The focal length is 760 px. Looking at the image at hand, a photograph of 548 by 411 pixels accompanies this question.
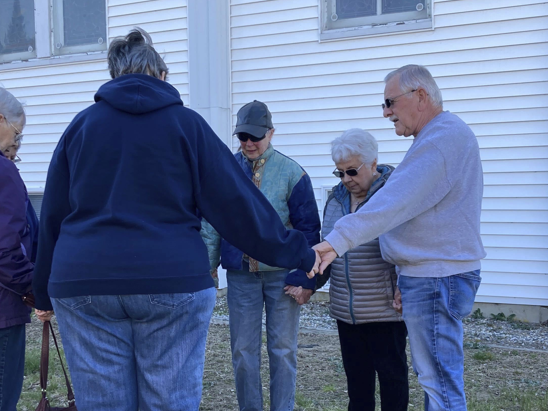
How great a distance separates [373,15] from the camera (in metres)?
8.17

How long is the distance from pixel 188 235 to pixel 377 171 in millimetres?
1481

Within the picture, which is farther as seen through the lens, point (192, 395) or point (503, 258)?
point (503, 258)

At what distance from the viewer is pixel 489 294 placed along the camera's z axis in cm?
756

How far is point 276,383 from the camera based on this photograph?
4.36m

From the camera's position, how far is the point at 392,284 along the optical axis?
12.9ft

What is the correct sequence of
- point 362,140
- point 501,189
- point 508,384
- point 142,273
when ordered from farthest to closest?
point 501,189 > point 508,384 > point 362,140 > point 142,273

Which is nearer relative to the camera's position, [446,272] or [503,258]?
[446,272]

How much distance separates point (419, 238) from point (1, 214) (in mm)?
1779

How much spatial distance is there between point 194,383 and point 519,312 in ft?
17.3

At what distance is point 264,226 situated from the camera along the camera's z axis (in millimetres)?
3005

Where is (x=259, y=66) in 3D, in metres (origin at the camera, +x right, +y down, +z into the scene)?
(-0.16, -1.55, 8.66)

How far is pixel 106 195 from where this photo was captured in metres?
2.76

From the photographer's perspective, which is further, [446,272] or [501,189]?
[501,189]

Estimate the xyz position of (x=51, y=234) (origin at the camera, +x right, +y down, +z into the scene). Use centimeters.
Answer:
(-86, 11, 293)

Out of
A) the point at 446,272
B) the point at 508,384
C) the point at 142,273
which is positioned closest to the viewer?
the point at 142,273

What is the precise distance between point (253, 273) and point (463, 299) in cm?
137

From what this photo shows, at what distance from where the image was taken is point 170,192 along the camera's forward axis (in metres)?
2.79

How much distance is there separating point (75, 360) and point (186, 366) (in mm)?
421

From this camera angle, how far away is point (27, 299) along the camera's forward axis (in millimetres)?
3199

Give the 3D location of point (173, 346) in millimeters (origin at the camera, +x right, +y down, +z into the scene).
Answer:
(-382, 535, 2856)

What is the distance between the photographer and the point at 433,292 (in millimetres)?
3315

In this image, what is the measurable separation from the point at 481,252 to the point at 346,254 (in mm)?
840
